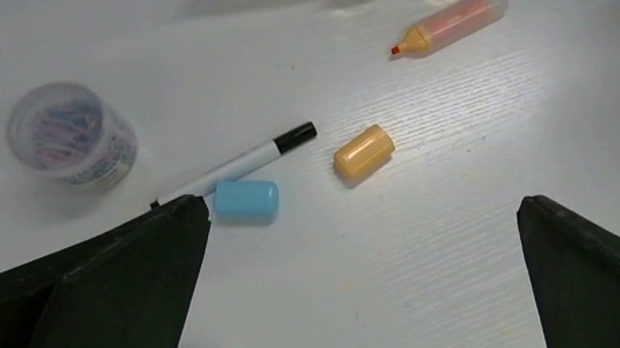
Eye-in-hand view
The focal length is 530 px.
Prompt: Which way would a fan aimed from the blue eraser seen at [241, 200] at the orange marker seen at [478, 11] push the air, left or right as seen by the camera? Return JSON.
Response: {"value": "right"}

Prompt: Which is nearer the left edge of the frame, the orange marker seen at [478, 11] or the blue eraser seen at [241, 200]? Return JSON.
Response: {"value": "the blue eraser"}

